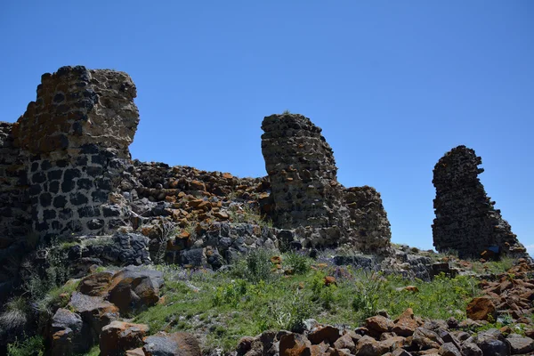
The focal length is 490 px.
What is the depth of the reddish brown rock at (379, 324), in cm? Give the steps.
Edges: (365, 321), (393, 326)
Actual size ≈ 31.3 cm
Apparent size = √((393 - 365)² + (326 - 321)²) = 28 px
Distance from the camera = focal length × actual size / apparent size = 490 × 31.3 / 28 = 547.8 cm
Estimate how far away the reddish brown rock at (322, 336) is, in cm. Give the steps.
Edges: (308, 335), (341, 335)
Actual size ≈ 35.4 cm
Apparent size = 341 - 308 = 33 px
Distance from the camera = focal length × actual size / apparent size = 490 × 35.4 / 33 = 525.6 cm
